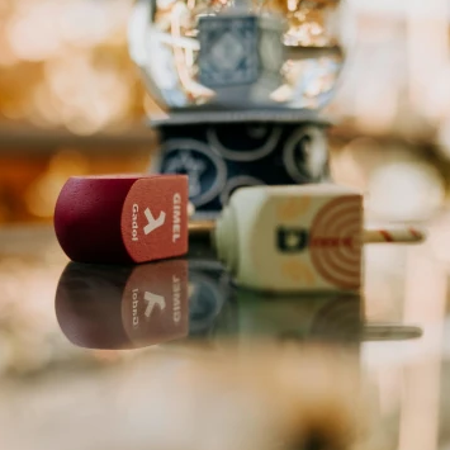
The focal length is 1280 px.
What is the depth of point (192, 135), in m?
0.406
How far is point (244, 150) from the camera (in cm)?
40.3
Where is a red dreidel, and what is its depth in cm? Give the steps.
Position in the image: (123, 218)
Endpoints: (53, 222), (186, 214)
Apparent size = √((186 - 53)² + (222 - 214)²) = 133 px
Real size ≈ 3.6 cm
Distance = focal length · real size / apparent size = 1280 · 3.6 / 133 = 34.6 cm
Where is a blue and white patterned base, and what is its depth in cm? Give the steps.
Position in the image: (241, 154)
Endpoints: (156, 159), (327, 148)
Apparent size = √((327 - 156)² + (159 - 148)²) = 171 px
Real size ≈ 5.4 cm
Distance = focal length · real size / apparent size = 1280 · 5.4 / 171 = 40.4 cm
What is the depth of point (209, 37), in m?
0.407
